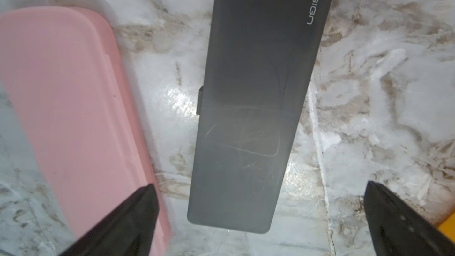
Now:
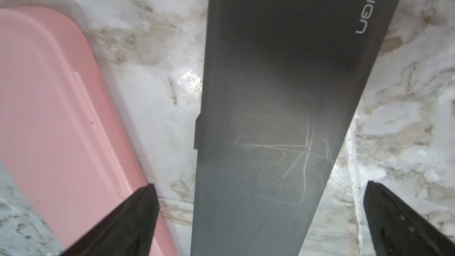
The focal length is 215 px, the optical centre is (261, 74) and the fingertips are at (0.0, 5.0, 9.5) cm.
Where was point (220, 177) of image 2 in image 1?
[216, 135]
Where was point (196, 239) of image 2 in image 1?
[193, 200]
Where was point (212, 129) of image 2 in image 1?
[211, 95]
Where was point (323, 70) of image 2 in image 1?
[288, 49]
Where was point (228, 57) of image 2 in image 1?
[225, 40]
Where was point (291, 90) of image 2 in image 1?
[267, 64]
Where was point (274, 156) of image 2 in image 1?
[257, 114]
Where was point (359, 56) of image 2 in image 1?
[310, 39]
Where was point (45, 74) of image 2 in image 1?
[81, 57]
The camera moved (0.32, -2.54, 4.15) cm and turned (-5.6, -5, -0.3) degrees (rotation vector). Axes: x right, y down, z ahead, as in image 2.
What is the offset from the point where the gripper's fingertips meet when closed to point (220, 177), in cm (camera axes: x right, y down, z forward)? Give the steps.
Same point in image 1: (216, 135)
Lens distortion: small
Corrected for the turn = (216, 135) rotated by (5.6, 5, 0.3) degrees = (236, 112)
Disparity in y = 112 - 177 = -65 px
Pixels from centre = 112 - 74 = 38 px
Depth = (focal length × move down - pixels from centre × move ahead) / disparity = (215 × (-2.54) - 38 × 4.15) / (-65) = (-546.1 - 157.7) / (-65) = -703.8 / (-65) = 10.8 cm
Right of the camera ≈ -2.0 cm
Down from the camera ≈ 4.9 cm
Offset = (right, down, depth) - fingertips = (-2.0, 4.9, 10.8) - (0.0, 5.0, 9.5) = (-2.0, -0.1, 1.3) cm
Between the fingers? maybe
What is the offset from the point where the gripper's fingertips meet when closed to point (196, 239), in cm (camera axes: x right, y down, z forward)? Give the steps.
Same point in image 1: (193, 200)
Lens distortion: small
Corrected for the turn = (193, 200) rotated by (5.6, 5, 0.3) degrees = (215, 171)
Disparity in y = 171 - 239 = -68 px
Pixels from centre = 171 - 74 = 97 px
Depth = (focal length × move down - pixels from centre × move ahead) / disparity = (215 × (-2.54) - 97 × 4.15) / (-68) = (-546.1 - 402.55) / (-68) = -948.65 / (-68) = 14.0 cm
Right of the camera ≈ -4.2 cm
Down from the camera ≈ 10.1 cm
Offset = (right, down, depth) - fingertips = (-4.2, 10.1, 14.0) - (0.0, 5.0, 9.5) = (-4.2, 5.1, 4.5) cm
Between the fingers? no
